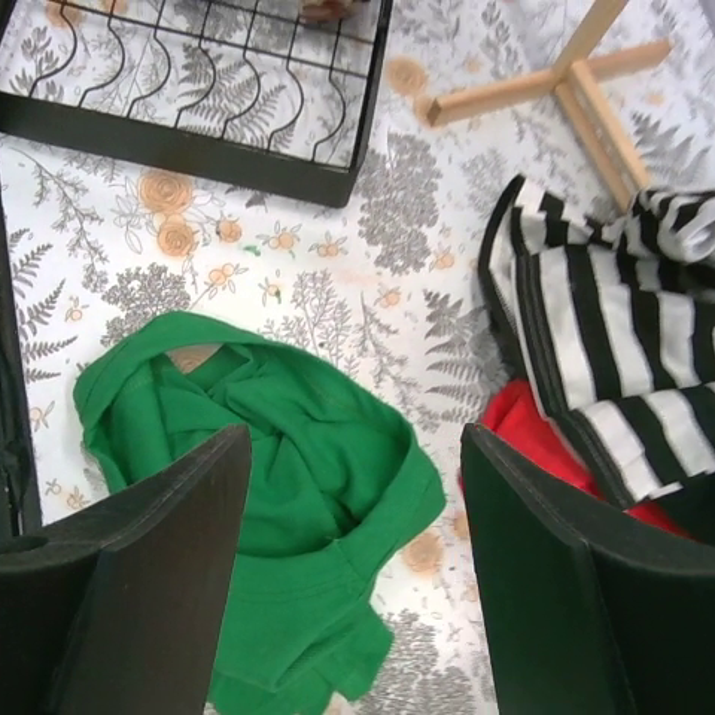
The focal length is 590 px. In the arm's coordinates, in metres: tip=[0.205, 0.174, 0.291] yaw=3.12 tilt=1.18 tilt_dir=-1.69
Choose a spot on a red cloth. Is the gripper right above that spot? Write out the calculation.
Red cloth: at (513, 417)
Spot straight below the gripper: (275, 497)
Error right in the picture ≈ 0.172 m
Error up in the picture ≈ 0.062 m
Picture right, in the arm's axes = (cos(yaw), sin(yaw)) = (cos(3.12), sin(3.12)) = (-1.000, 0.022)
Picture up, in the arm's axes = (-sin(yaw), cos(yaw)) = (-0.022, -1.000)
Move = error right * picture right + error up * picture up = 0.172 * (-1.000, 0.022) + 0.062 * (-0.022, -1.000) = (-0.173, -0.058) m
Goal = tip + move = (0.205, 0.174) + (-0.173, -0.058) = (0.032, 0.116) m
Length of the move = sqrt((-0.173)^2 + (-0.058)^2) = 0.182 m
Lined up (within 0.02 m)? 0.182 >= 0.02, so no
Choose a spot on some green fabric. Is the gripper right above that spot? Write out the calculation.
Green fabric: at (344, 483)
Spot straight below the gripper: (275, 497)
Error right in the picture ≈ 0.045 m
Error up in the picture ≈ 0.011 m
Picture right, in the arm's axes = (cos(yaw), sin(yaw)) = (cos(3.12), sin(3.12)) = (-1.000, 0.022)
Picture up, in the arm's axes = (-sin(yaw), cos(yaw)) = (-0.022, -1.000)
Move = error right * picture right + error up * picture up = 0.045 * (-1.000, 0.022) + 0.011 * (-0.022, -1.000) = (-0.045, -0.010) m
Goal = tip + move = (0.205, 0.174) + (-0.045, -0.010) = (0.160, 0.164) m
Length of the move = sqrt((-0.045)^2 + (-0.010)^2) = 0.046 m
Lined up (within 0.02 m)? 0.046 >= 0.02, so no
